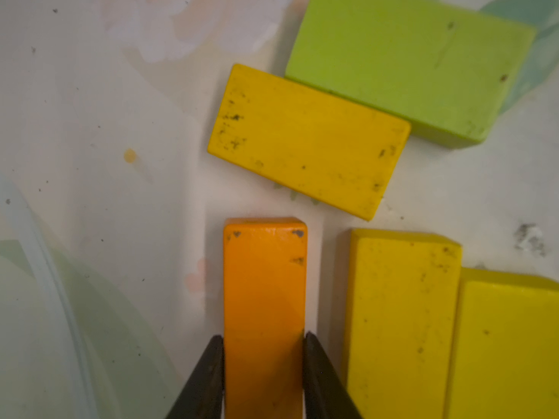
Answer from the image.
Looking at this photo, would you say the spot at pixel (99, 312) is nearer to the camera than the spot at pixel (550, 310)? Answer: no
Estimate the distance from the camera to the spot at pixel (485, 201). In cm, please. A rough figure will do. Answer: 9 cm
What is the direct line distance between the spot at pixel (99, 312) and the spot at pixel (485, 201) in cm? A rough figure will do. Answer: 18 cm
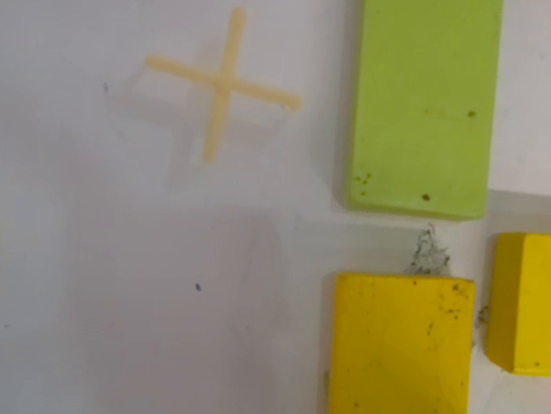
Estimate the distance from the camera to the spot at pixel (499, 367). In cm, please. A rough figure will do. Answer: 10 cm
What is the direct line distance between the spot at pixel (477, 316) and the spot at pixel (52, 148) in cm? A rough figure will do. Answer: 10 cm
